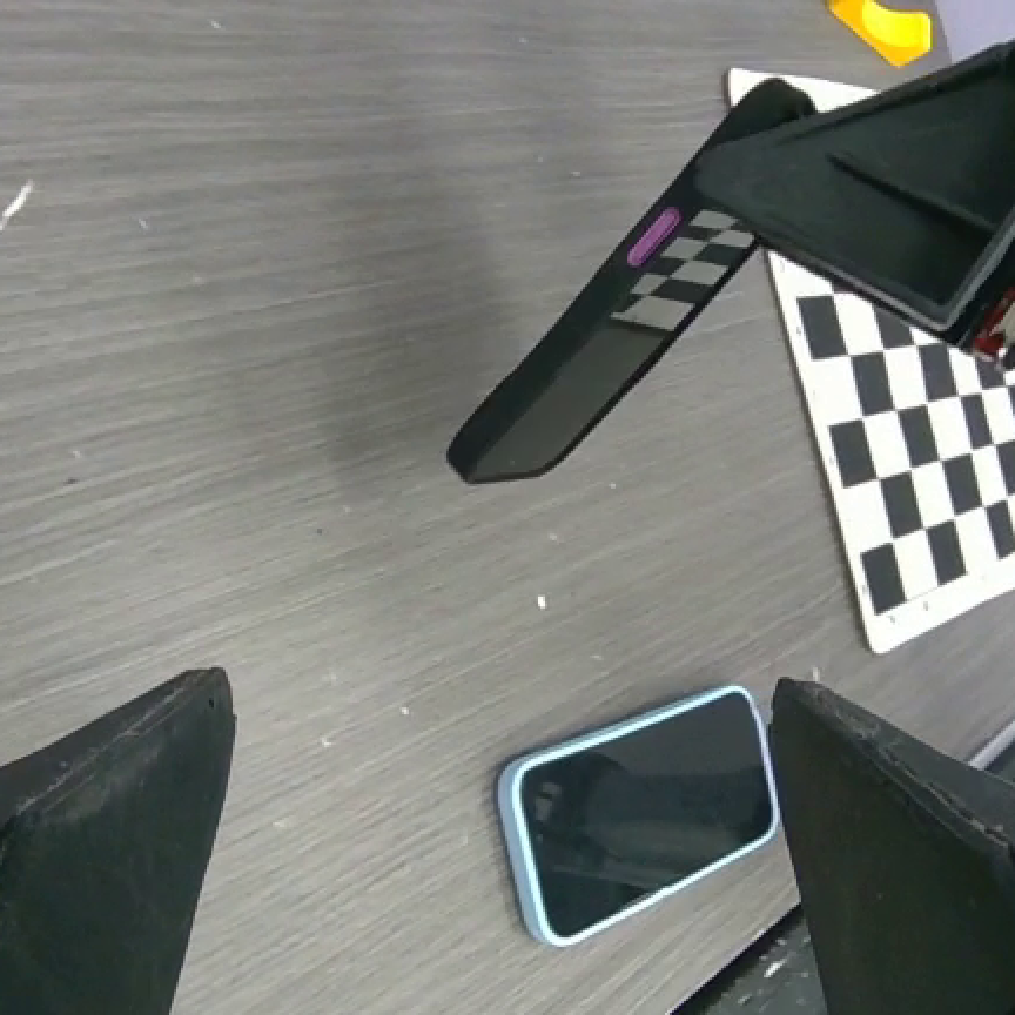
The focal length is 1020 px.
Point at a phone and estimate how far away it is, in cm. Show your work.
Location: (635, 804)
Edge pixels: (610, 728), (668, 894)
Size in the image = √((668 - 610)² + (894 - 728)²) = 176 px
True size ≈ 7.7 cm
Distance = focal length · true size / size in the image = 1020 · 7.7 / 176 = 44.6 cm
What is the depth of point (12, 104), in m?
0.325
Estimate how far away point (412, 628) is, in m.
0.390
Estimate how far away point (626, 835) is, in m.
0.426
